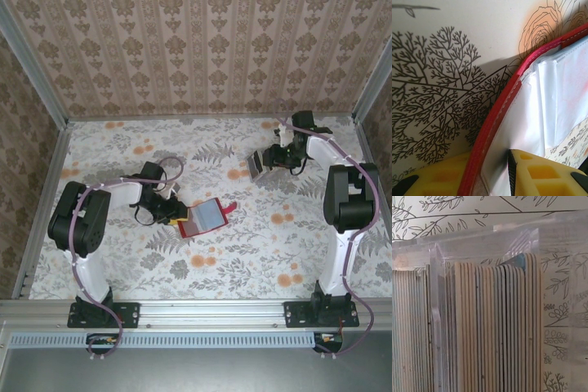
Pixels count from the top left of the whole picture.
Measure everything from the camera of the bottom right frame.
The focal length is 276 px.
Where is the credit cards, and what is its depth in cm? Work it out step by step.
Pixel: (495, 357)
Endpoints: (449, 375), (540, 375)
Size in the image = 540 - 449 = 91 px
True size ≈ 2.5 cm
Depth = focal length · true size / size in the image = 276 · 2.5 / 91 = 7.6 cm
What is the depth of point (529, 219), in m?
0.135
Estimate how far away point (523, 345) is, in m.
0.071
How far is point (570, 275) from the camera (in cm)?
13.0
